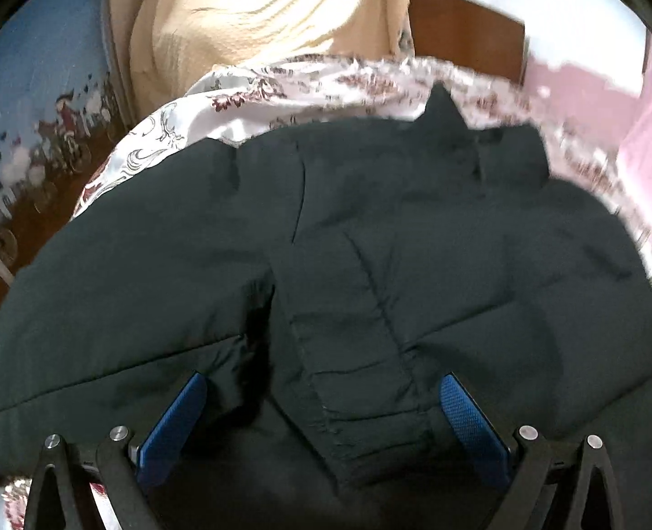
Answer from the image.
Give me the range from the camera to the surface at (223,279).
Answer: 0.128 m
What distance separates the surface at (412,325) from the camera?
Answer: 0.134 m
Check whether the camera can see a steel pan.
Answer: no
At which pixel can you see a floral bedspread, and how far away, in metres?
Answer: (247,96), 0.339 m
